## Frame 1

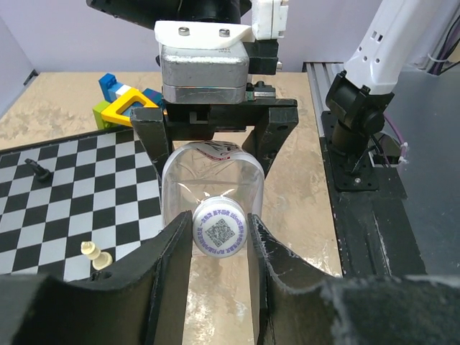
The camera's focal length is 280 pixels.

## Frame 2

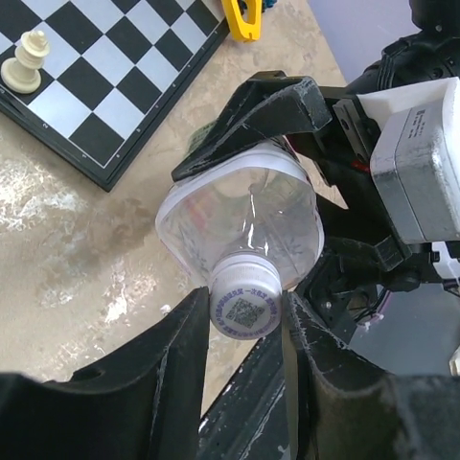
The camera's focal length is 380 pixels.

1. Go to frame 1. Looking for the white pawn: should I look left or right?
left
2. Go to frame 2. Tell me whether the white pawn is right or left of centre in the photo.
left
